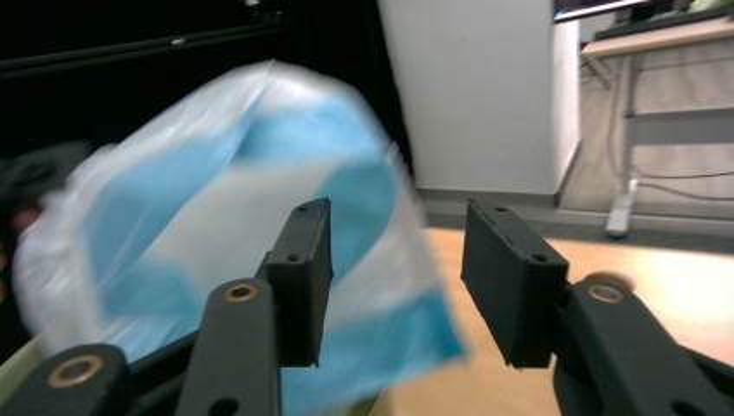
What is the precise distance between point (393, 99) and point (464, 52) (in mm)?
417

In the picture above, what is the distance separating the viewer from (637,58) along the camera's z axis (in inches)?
57.33

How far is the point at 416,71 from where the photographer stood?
6.248 ft

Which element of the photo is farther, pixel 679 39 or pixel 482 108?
pixel 482 108

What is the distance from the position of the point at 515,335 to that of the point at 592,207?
1.923m

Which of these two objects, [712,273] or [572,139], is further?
[572,139]

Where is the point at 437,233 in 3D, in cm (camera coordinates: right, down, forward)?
(11.6, 4.2, 61.8)

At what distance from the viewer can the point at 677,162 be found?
1.909m

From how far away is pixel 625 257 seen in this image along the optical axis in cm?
46.0

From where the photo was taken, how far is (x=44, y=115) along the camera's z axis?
0.941m

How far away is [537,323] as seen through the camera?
0.259ft

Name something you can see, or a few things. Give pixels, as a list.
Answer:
- blurred bag [198, 215]

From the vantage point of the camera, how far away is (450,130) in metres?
1.936

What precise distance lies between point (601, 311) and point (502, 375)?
0.334 metres

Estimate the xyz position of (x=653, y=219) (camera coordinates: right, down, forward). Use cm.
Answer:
(117.2, 4.8, 152.2)

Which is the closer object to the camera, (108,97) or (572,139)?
(108,97)

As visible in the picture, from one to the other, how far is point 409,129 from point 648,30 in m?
1.090

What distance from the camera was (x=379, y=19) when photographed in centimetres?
181.1
